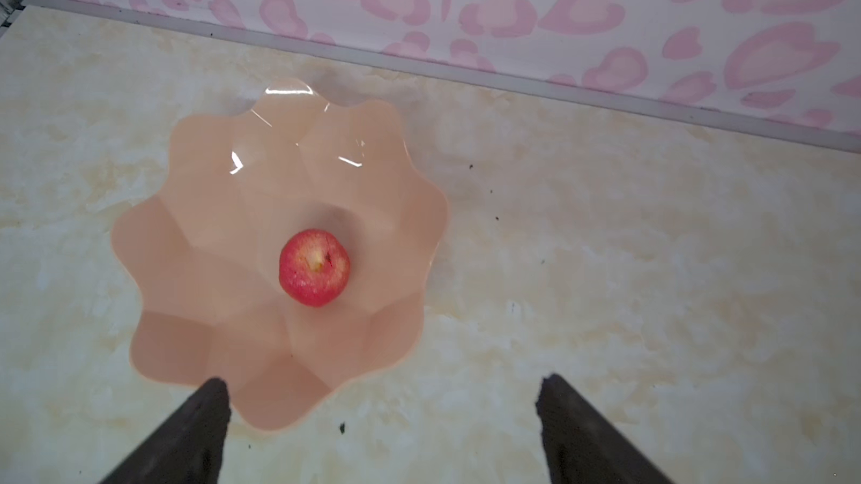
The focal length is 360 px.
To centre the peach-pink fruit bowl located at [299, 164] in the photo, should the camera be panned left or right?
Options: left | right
left
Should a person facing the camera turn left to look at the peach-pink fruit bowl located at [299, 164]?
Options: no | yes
no
